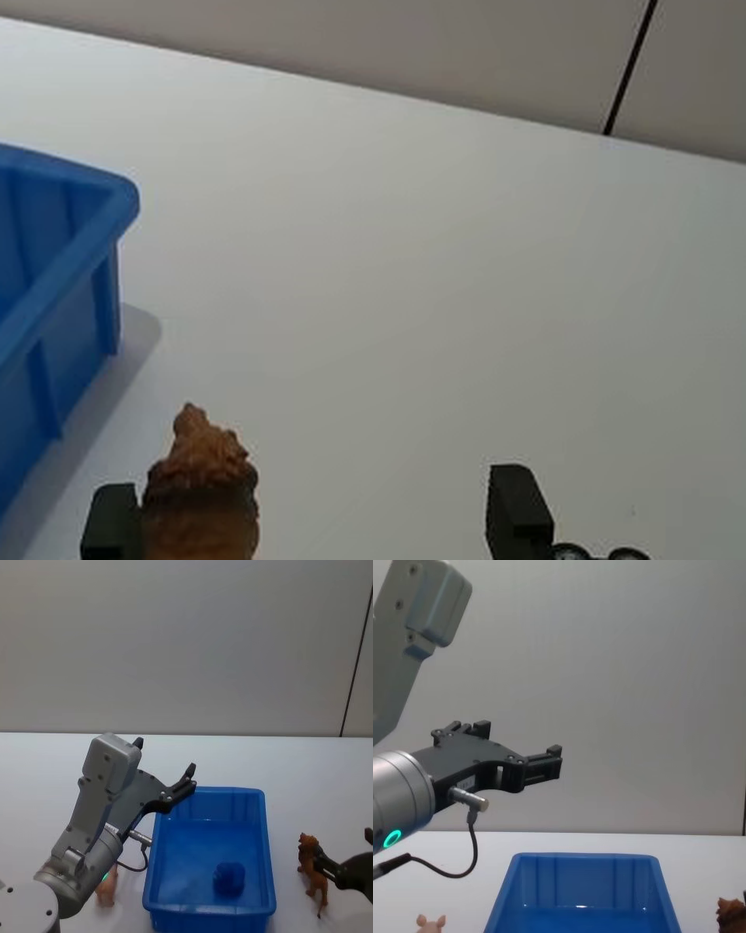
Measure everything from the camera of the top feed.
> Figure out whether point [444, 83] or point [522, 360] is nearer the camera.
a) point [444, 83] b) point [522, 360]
b
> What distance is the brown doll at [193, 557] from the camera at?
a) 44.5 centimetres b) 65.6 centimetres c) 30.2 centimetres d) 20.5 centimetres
d
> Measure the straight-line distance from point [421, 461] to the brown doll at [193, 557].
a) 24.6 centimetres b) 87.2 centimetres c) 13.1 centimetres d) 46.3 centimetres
c
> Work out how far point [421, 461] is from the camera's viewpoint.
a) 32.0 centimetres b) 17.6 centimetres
a
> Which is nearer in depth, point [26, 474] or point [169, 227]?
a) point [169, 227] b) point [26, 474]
b
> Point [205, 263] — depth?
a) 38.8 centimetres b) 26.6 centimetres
a
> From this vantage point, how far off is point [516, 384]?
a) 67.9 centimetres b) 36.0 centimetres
b
